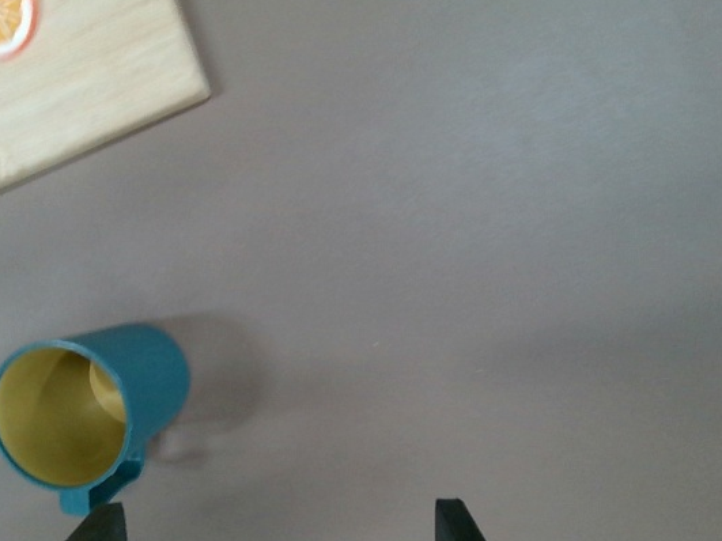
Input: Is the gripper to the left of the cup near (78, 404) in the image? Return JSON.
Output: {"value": false}
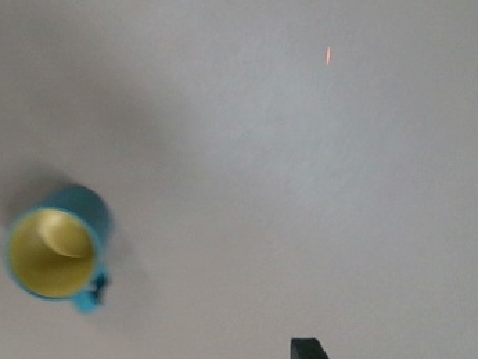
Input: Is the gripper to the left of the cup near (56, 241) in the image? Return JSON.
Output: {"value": false}
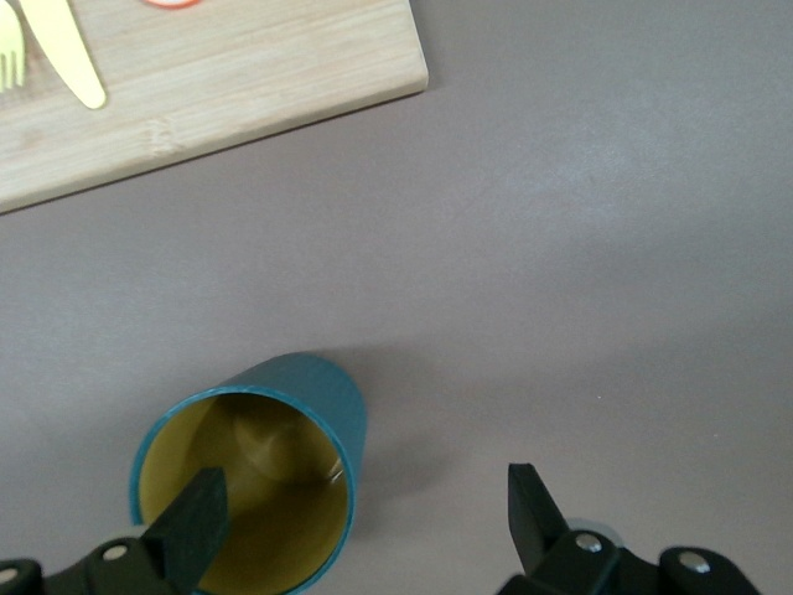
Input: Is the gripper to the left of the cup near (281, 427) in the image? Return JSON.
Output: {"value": false}
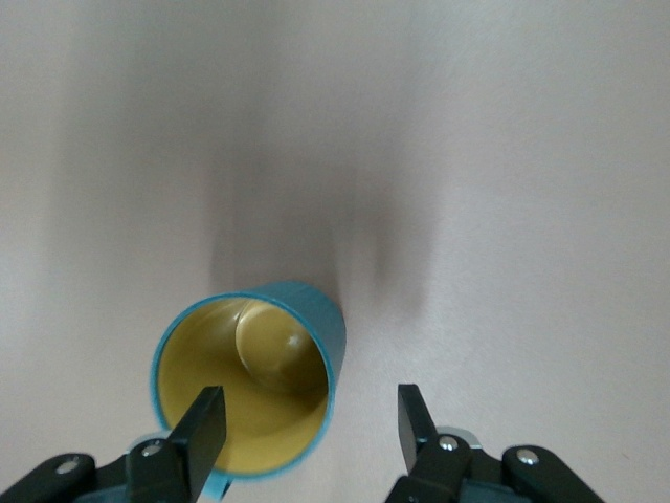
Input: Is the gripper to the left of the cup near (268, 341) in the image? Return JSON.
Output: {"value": false}
